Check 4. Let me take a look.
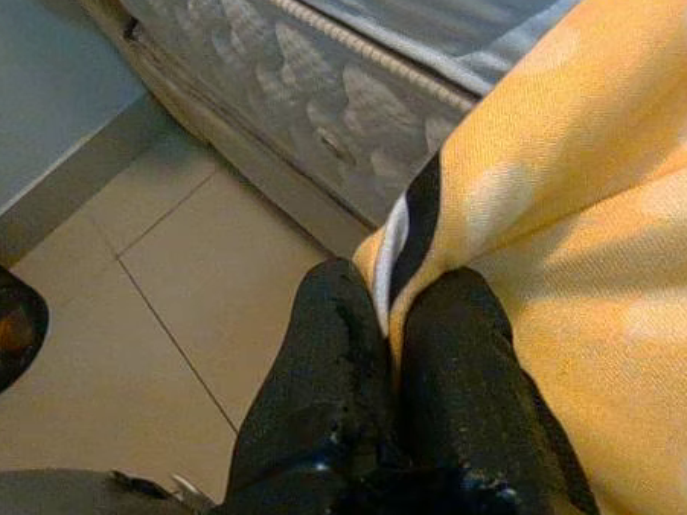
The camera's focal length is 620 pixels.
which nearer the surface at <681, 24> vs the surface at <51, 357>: surface at <681, 24>
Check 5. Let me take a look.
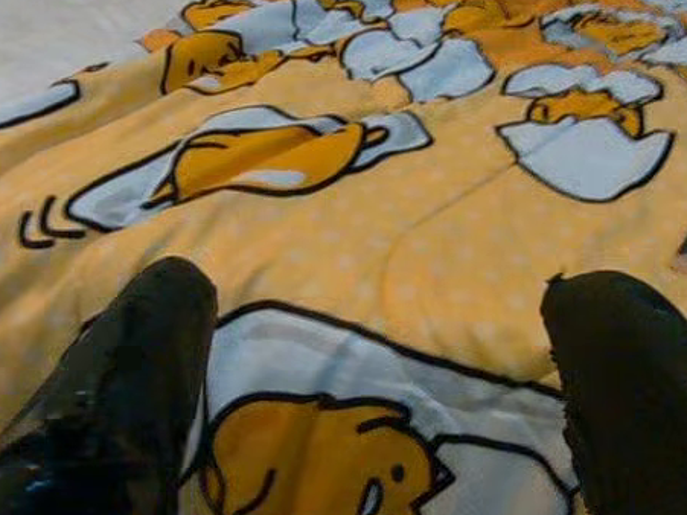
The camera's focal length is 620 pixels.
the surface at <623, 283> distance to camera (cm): 9
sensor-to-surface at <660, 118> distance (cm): 51
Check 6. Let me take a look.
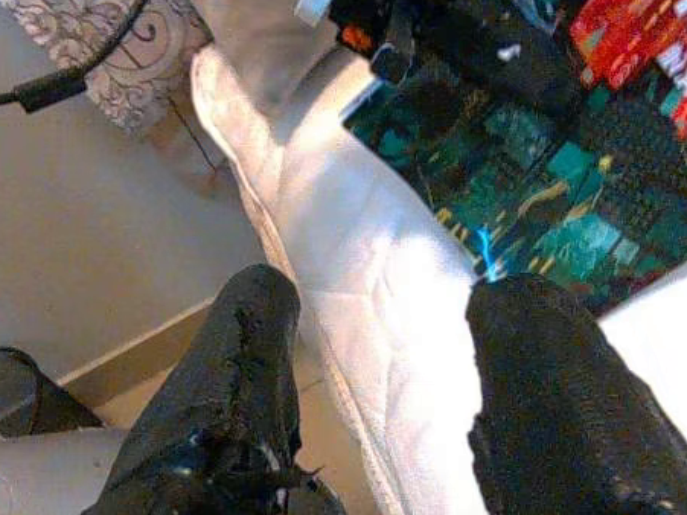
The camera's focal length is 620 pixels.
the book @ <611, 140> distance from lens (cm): 24
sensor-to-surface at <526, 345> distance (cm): 8
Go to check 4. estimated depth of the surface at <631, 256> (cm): 9
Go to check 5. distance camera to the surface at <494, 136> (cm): 49
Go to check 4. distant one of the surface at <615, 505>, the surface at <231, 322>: surface at <231, 322>
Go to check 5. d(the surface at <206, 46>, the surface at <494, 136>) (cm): 29
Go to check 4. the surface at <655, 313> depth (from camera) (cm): 9
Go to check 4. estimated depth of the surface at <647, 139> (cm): 9
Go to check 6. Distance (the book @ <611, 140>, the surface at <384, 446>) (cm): 17
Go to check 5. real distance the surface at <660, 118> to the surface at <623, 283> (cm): 49
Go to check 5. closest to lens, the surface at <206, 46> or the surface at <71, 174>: surface at <71, 174>
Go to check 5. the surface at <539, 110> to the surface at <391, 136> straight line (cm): 14
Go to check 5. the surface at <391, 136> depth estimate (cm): 48
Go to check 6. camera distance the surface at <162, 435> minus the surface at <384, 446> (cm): -24
